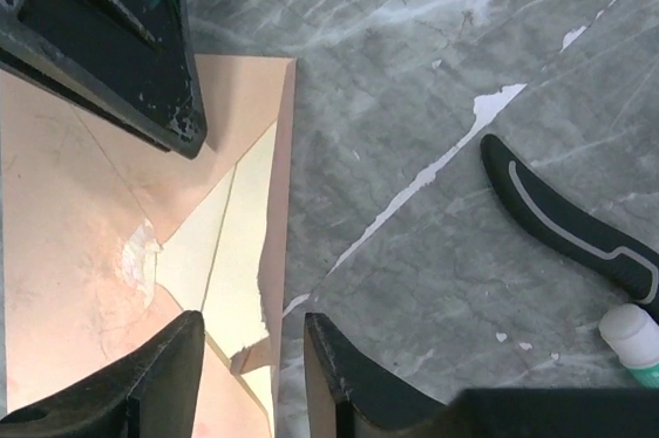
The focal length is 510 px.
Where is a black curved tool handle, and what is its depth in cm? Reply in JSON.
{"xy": [590, 241], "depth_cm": 18.9}
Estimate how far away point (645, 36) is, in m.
0.188
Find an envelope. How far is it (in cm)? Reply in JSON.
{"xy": [144, 232], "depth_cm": 20.1}
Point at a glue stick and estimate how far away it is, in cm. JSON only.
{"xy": [656, 361], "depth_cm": 18.8}
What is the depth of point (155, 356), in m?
0.105
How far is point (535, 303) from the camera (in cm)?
20.5
